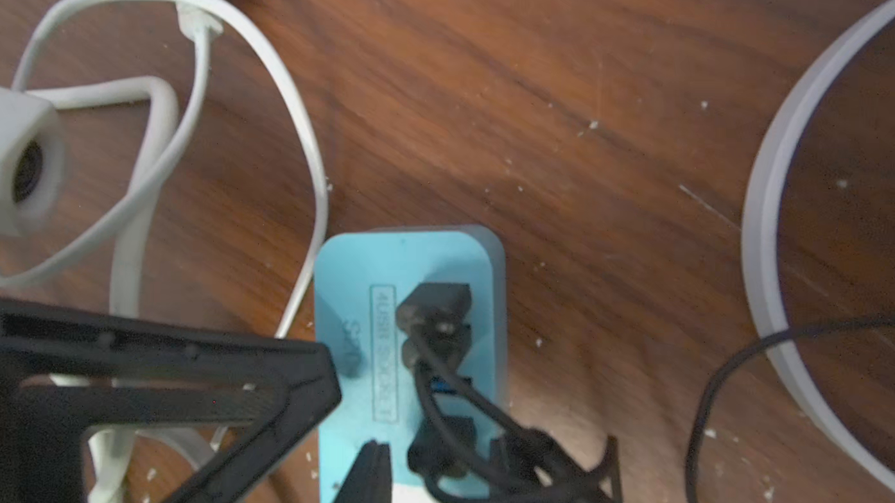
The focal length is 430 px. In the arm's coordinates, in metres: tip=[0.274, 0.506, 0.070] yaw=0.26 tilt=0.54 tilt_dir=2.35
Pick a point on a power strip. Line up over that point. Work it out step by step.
Power strip: pixel (357, 290)
Going straight down, the gripper lands at: (437, 466)
Error right in the image ≈ -0.023 m
Error up in the image ≈ 0.033 m
Image right, in the arm's axes = (cos(yaw), sin(yaw)) = (cos(0.26), sin(0.26)) = (0.966, 0.257)
Image up, in the arm's axes = (-sin(yaw), cos(yaw)) = (-0.257, 0.966)
Move = error right × image right + error up × image up = -0.023 × (0.966, 0.257) + 0.033 × (-0.257, 0.966) = (-0.031, 0.026) m
Target = tip + move = (0.274, 0.506) + (-0.031, 0.026) = (0.243, 0.532) m
Length of the move = √((-0.031)² + 0.026²) = 0.040 m
Lined up before the move (within 0.02 m)? 0.040 ≥ 0.02, so no
